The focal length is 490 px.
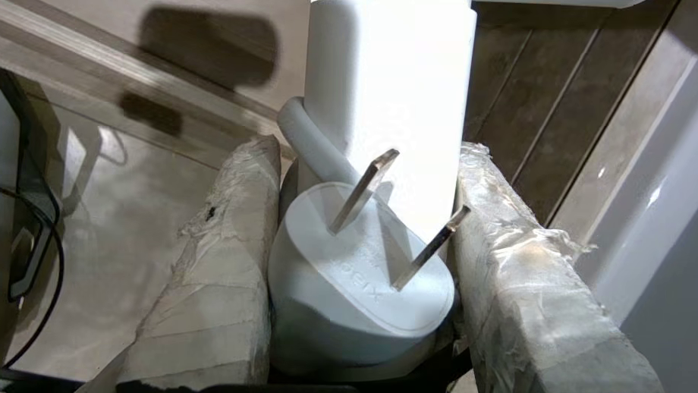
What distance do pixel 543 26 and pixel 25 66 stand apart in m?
0.445

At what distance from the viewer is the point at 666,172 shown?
40.4cm

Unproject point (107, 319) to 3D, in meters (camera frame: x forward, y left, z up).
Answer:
(0.906, 0.463, -0.236)

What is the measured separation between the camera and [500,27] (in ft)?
1.665

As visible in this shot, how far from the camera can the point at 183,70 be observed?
1.688 ft

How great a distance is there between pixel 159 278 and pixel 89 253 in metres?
0.136

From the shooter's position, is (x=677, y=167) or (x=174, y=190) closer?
(x=677, y=167)

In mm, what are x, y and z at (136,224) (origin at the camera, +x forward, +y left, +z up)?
(871, 392, -53)

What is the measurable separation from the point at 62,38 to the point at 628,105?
503 mm

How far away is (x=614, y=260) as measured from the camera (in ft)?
1.307

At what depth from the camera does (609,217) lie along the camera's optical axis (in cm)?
39.6

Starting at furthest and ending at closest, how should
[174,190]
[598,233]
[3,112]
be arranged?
[174,190]
[3,112]
[598,233]

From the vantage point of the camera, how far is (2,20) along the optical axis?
16.44 inches

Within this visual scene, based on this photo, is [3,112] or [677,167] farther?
[3,112]

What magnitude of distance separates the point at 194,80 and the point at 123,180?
0.404 meters

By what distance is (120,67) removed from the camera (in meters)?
0.470

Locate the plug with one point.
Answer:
[356,278]

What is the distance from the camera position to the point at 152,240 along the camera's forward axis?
89.3cm
